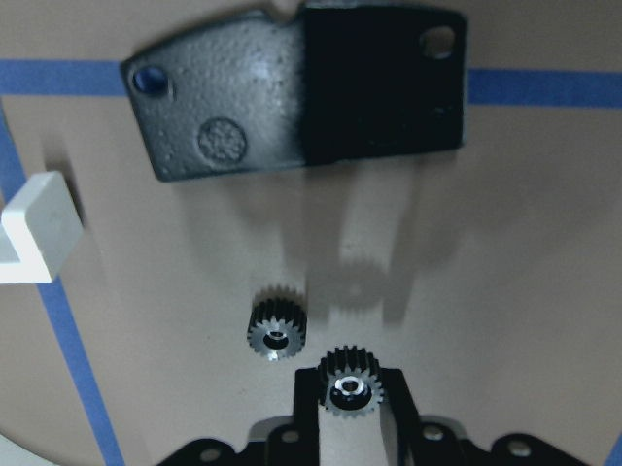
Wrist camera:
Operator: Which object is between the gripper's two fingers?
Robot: A small gear
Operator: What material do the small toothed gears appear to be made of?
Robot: Metal
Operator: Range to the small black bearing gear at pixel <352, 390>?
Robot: 14.7 cm
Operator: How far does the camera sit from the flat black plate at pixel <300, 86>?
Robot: 11.8 cm
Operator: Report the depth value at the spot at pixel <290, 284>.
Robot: 16.5 cm
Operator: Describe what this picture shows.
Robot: A black gripper holds a small toothed gear above a tan surface marked with blue lines, with another similar gear, a flat black part with holes and a white angular piece nearby.
